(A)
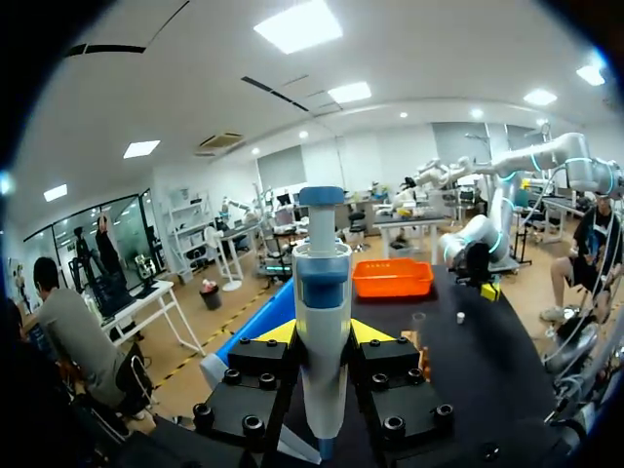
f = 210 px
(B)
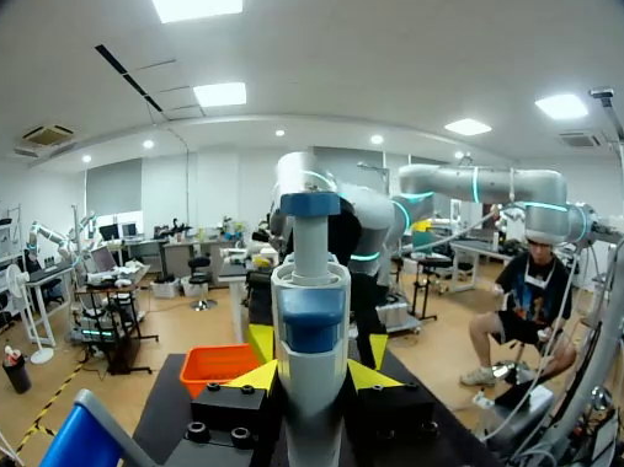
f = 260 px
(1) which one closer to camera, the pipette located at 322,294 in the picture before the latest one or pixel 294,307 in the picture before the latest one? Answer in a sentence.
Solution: In the comparison between the pipette located at 322,294 in the picture before the latest one and pixel 294,307 in the picture before the latest one, the closer to the camera is the pipette located at 322,294 in the picture before the latest one.
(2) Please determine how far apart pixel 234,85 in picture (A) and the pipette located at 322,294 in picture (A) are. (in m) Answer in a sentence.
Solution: Measured in 3D, the distance from pixel 234,85 in picture (A) to the pipette located at 322,294 in picture (A) is 2.69 m.
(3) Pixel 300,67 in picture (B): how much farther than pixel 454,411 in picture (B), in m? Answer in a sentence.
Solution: Taking pixel 454,411 in picture (B) as the reference, pixel 300,67 in picture (B) is farther away by 1.17 m.
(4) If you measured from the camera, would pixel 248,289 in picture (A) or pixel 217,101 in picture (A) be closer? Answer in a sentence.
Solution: Between pixel 248,289 in picture (A) and pixel 217,101 in picture (A), the one more in the foreground is pixel 217,101 in picture (A).
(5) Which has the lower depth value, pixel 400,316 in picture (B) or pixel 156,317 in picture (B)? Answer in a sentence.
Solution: In the depth comparison of pixel 400,316 in picture (B) and pixel 156,317 in picture (B), the closer one is pixel 400,316 in picture (B).
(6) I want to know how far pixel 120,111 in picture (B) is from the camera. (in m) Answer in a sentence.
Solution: Pixel 120,111 in picture (B) is at a depth of 2.41 m.
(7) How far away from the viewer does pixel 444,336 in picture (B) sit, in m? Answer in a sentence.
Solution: Pixel 444,336 in picture (B) appears at a camera distance of 2.17 m.
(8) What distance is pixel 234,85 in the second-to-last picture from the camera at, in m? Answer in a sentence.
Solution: From where the picture was taken, pixel 234,85 in the second-to-last picture is about 1.72 m away.
